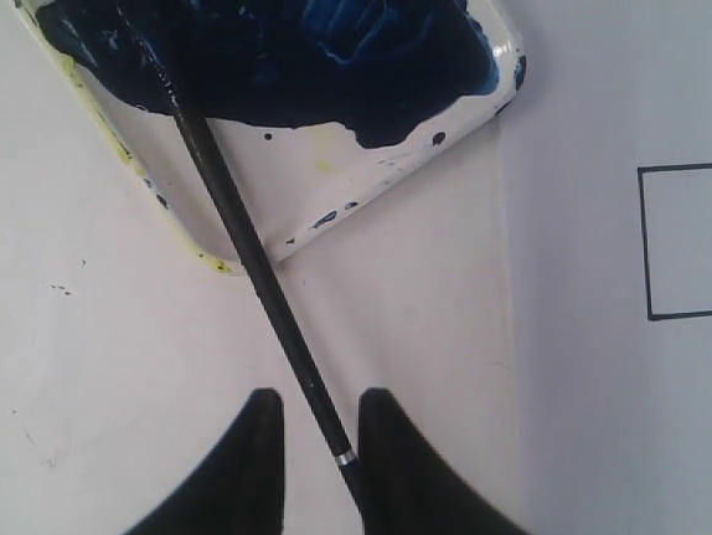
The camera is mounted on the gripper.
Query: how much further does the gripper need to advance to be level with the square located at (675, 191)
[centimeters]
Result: 21.8 cm
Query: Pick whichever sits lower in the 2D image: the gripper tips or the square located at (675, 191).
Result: the gripper tips
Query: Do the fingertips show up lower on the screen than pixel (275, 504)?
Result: no
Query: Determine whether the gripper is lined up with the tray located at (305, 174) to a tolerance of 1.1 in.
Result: yes
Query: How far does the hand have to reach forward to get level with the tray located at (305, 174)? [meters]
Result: 0.194 m
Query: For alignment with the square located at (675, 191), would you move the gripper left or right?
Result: right
